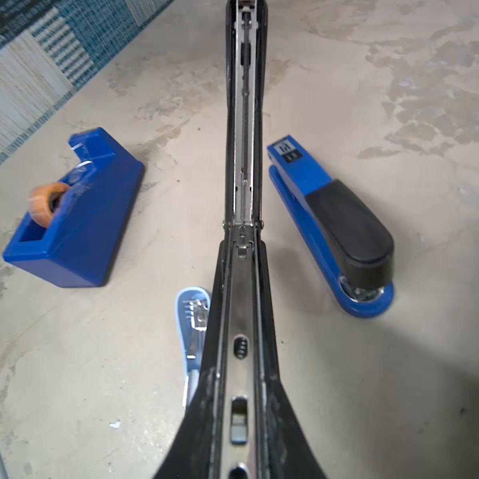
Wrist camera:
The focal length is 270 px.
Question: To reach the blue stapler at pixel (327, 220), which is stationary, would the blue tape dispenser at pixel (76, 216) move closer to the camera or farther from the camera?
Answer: closer

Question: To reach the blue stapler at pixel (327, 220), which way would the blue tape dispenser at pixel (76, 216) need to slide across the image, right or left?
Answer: right

